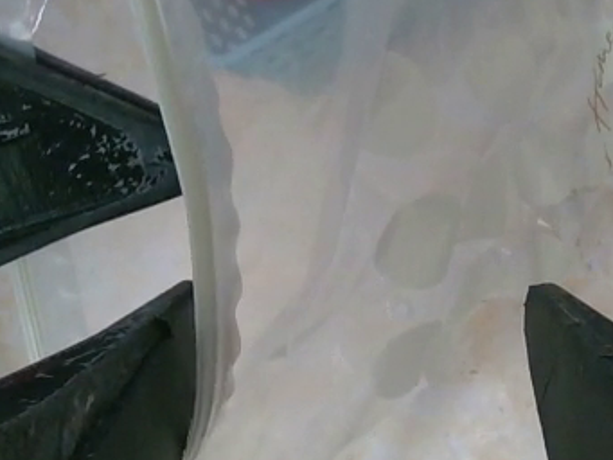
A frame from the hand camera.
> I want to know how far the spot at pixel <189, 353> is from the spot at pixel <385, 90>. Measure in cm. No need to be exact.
26 centimetres
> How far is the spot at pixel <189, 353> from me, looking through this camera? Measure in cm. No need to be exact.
14 centimetres
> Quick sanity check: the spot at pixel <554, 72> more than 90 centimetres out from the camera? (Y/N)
N
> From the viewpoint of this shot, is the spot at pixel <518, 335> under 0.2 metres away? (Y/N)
N
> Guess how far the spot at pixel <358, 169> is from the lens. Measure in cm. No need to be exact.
39 centimetres
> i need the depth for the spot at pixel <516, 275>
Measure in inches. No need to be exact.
14 inches
